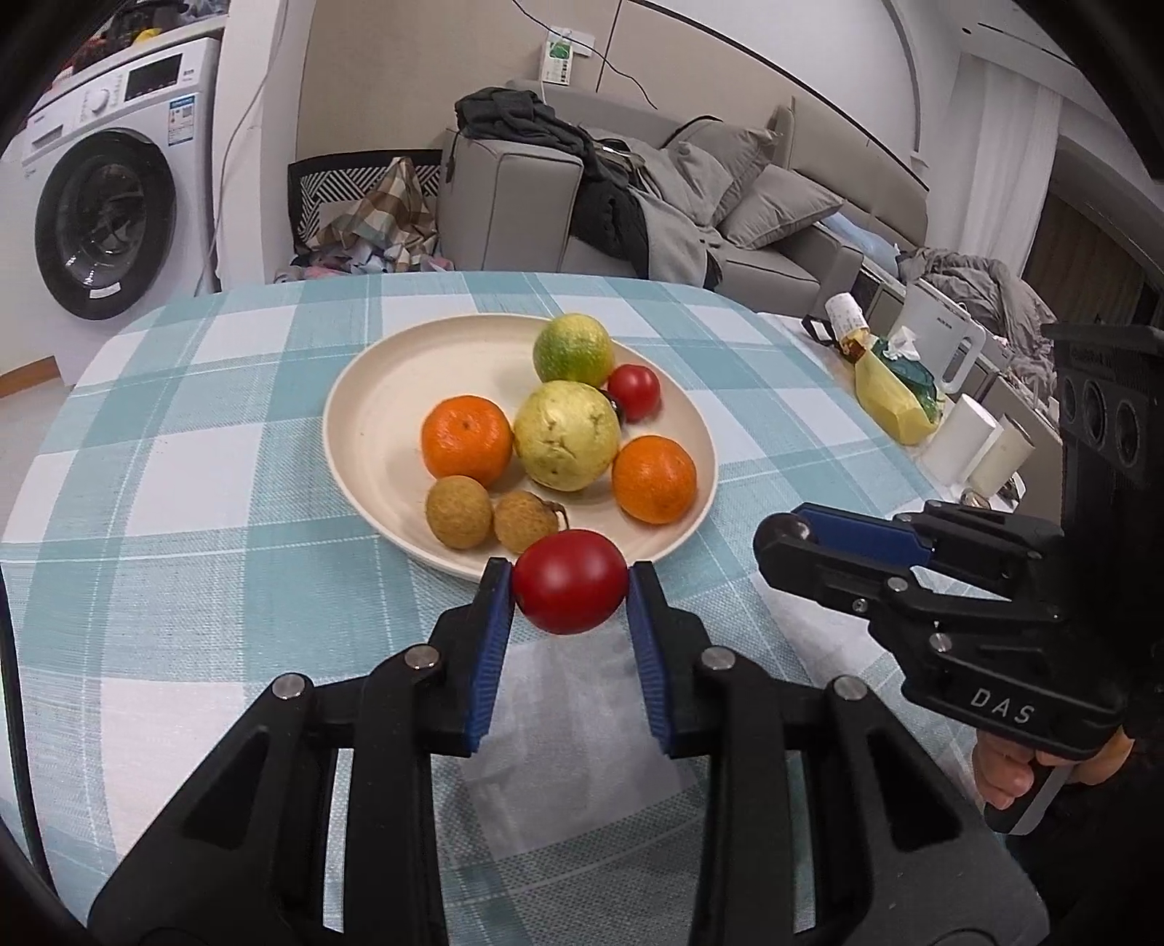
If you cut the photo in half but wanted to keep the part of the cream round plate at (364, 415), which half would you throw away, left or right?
right
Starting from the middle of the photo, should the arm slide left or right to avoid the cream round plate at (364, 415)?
right
